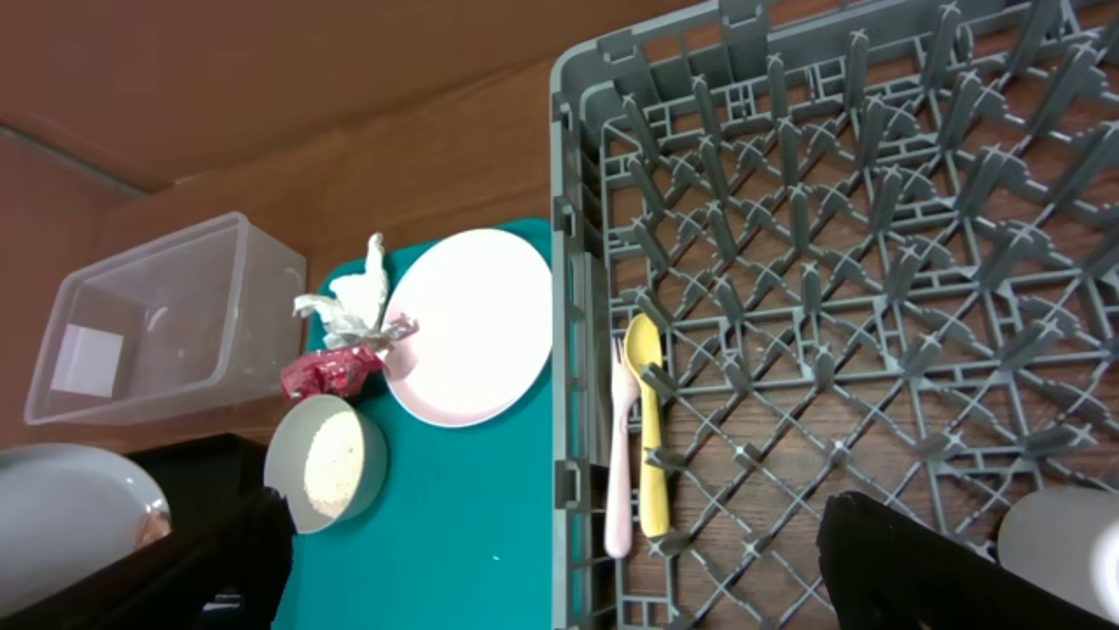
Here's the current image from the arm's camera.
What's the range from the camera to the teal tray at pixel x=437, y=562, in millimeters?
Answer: 474
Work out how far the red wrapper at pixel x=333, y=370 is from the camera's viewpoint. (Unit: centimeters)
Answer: 50.4
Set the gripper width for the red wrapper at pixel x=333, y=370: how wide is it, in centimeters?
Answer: 4.0
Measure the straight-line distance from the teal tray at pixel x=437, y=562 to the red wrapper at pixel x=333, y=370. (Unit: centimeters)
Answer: 18.9
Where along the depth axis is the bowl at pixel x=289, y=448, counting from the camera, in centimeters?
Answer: 54.3
